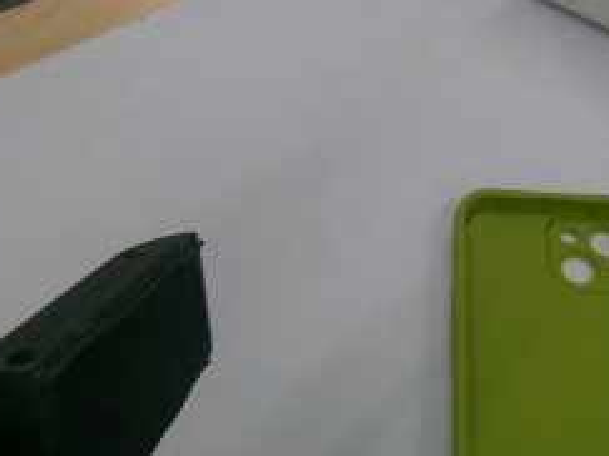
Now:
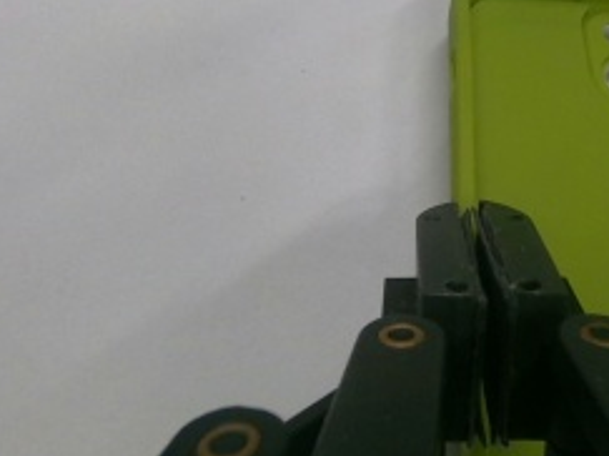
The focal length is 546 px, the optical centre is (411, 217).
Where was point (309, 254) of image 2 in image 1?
[346, 396]
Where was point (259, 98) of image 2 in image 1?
[307, 286]
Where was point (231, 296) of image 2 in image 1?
[294, 430]
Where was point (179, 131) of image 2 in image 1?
[254, 313]
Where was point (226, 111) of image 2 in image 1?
[286, 297]
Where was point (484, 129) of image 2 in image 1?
[463, 299]
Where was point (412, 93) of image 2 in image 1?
[413, 274]
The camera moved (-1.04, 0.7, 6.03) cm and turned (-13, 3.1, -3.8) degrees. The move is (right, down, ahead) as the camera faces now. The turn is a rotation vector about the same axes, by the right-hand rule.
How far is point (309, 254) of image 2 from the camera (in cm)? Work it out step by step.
Match in image 1: (346, 396)
Lens distortion: small
Without the rotation = (346, 396) rotated by (13, -3.1, 3.8) degrees = (312, 262)
Disparity in y = 262 - 254 = 8 px, too small to triangulate
Depth ≈ 12.2 cm
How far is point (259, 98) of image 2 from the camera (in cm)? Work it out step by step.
Match in image 1: (307, 286)
Lens distortion: small
Without the rotation = (307, 286) rotated by (13, -3.1, 3.8) degrees = (276, 154)
Disparity in y = 154 - 98 = 56 px
Pixels from centre = 154 - 217 = -63 px
Depth = (focal length × move down - pixels from centre × move ahead) / disparity = (546 × 0.7 - (-63) × 6.03) / 56 = (382.2 - (-379.89)) / 56 = 762.09 / 56 = 13.6 cm
